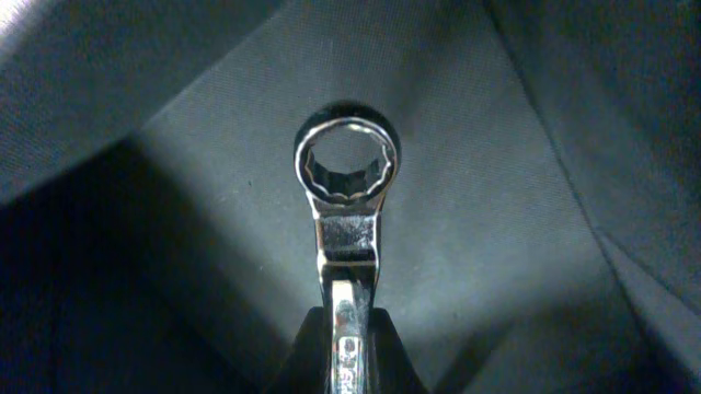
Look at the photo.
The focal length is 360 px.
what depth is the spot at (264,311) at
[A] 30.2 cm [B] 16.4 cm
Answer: B
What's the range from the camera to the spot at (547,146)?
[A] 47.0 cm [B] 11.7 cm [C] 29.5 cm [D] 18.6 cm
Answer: B
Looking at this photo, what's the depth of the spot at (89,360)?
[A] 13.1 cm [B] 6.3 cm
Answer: A
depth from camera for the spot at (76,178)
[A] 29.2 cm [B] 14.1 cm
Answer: B
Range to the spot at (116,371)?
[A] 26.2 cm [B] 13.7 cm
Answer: B
